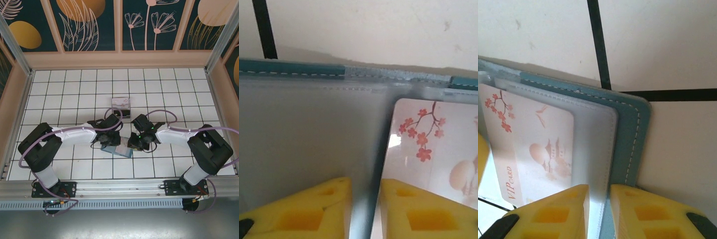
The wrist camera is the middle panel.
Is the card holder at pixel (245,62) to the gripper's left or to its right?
From what I can see, left.

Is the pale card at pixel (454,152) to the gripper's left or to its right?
From what I can see, right.

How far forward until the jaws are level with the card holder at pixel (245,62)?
Close to 7 mm.

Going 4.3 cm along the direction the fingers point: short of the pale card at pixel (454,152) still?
No

